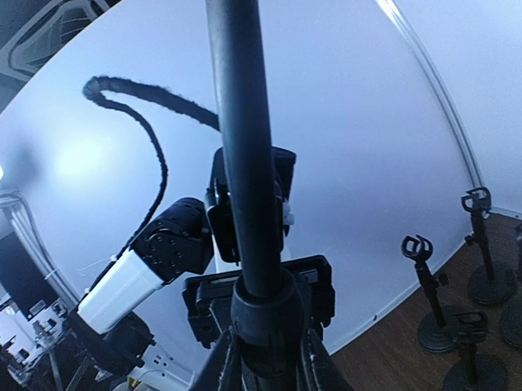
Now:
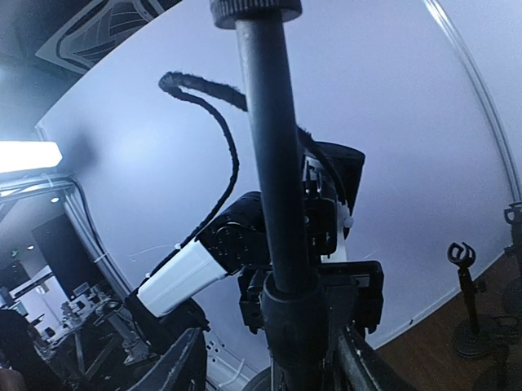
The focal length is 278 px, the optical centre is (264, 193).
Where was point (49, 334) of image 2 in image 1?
[23, 356]
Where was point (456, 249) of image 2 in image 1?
[411, 243]
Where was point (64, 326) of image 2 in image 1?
[38, 346]
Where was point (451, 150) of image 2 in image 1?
[402, 139]
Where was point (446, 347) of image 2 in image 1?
[412, 342]
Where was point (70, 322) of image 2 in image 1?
[43, 341]
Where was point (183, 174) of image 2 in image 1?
[122, 183]
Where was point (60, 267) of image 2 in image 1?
[14, 286]
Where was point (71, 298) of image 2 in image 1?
[28, 317]
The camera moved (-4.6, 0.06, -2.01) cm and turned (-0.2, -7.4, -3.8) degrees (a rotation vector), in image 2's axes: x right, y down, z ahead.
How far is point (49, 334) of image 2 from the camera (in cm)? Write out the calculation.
In image 1: (23, 356)
Lens distortion: too large to triangulate
Estimated depth ≈ 236.4 cm
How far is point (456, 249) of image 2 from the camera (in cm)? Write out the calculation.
In image 1: (411, 243)
Lens distortion: too large to triangulate
Estimated depth ≈ 39.1 cm
